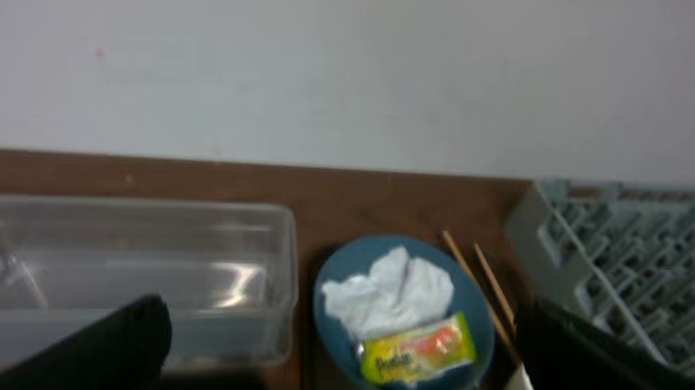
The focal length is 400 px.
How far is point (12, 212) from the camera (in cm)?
40.2
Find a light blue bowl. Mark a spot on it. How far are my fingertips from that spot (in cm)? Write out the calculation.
Where the fingertips would meet: at (338, 318), depth ≈ 9.5 cm
Light blue bowl: at (352, 260), depth ≈ 49.5 cm
Ahead = object depth − fingertip depth = 49.5 − 9.5 = 40.0 cm
Right of the fingertips ≈ 1.3 cm
Down from the fingertips ≈ 6.9 cm
Straight-line distance = √(ahead² + right² + down²) = √(40.0² + 1.3² + 6.9²) = 40.6 cm
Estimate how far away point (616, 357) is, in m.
0.07
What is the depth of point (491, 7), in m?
0.53
